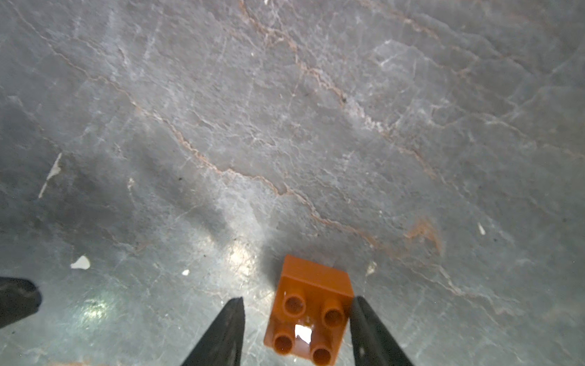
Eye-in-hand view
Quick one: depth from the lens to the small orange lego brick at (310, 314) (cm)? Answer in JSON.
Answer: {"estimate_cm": 9.8}
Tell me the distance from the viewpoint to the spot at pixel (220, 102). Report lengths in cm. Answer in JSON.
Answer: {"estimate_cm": 10.9}
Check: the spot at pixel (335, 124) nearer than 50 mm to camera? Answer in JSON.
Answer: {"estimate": false}
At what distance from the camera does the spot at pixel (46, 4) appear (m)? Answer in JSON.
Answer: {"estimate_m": 0.108}
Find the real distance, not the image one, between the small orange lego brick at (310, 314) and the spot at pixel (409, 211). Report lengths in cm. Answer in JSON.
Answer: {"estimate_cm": 6.1}
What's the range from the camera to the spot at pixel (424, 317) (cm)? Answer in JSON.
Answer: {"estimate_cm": 11.6}
